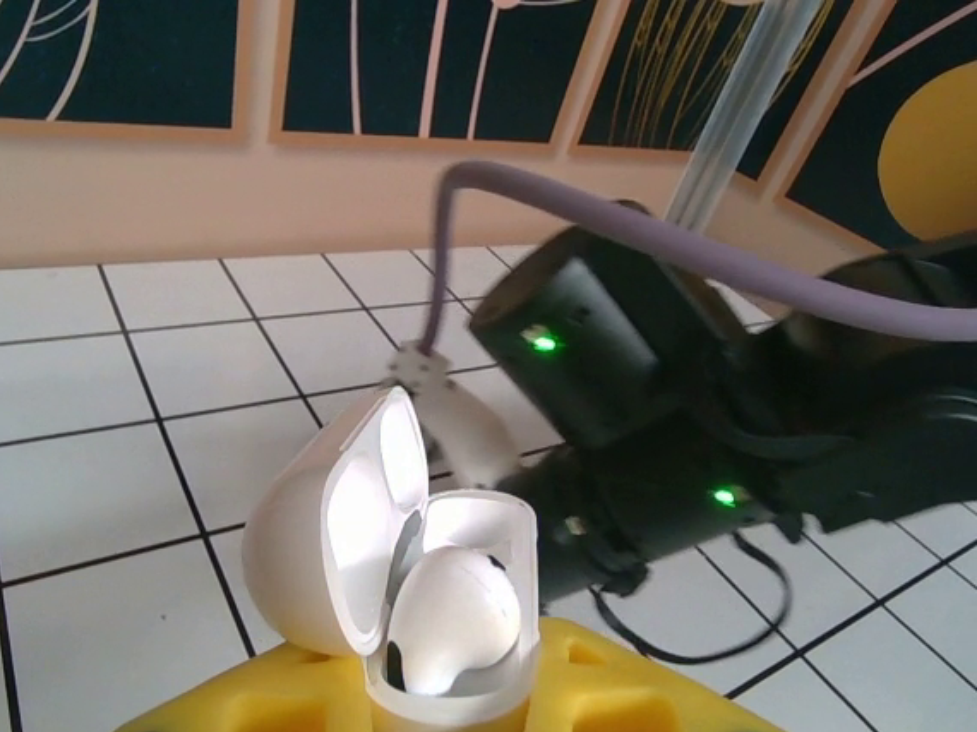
With 12 o'clock as straight ahead, which is closer to the direction of the charging case located at [335, 539] for a viewer at the camera looking where it looks: 9 o'clock or 3 o'clock?
Answer: 9 o'clock
Is it false that the charging case located at [335, 539] sits right of the photo's centre?
Answer: yes
